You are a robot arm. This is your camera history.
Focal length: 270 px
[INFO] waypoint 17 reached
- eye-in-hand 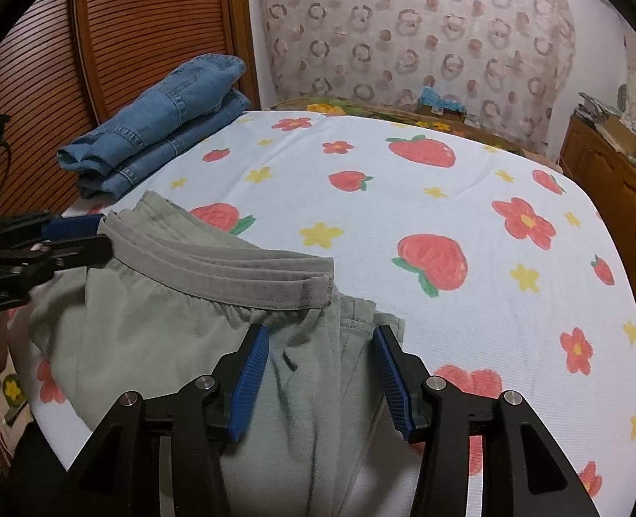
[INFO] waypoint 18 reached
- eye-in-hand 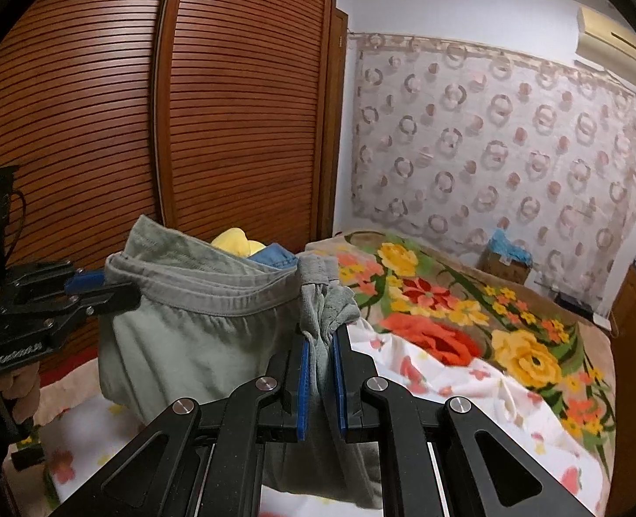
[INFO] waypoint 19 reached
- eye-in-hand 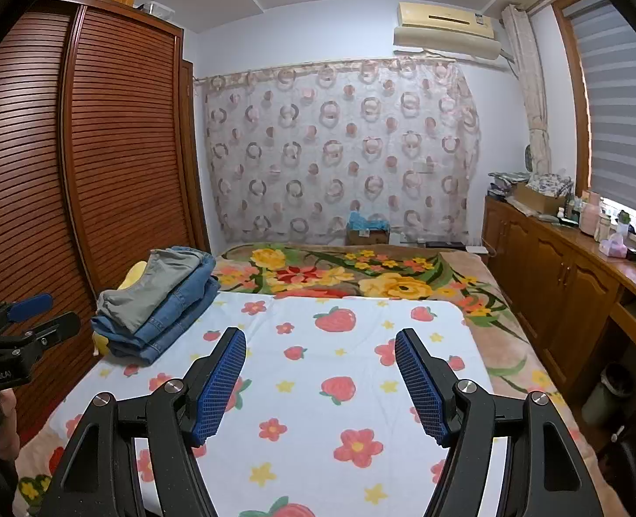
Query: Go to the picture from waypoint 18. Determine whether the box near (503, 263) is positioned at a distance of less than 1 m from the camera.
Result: No.
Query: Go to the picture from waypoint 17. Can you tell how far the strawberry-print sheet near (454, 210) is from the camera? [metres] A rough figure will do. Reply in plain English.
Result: 0.20 m from the camera.
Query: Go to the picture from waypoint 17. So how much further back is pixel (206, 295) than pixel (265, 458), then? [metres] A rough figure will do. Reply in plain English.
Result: Something like 0.05 m.
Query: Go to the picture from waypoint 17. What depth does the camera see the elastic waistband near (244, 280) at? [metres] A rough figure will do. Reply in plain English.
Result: 0.14 m or so.
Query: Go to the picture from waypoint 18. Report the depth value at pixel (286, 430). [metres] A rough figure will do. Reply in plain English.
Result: Estimated at 0.07 m.
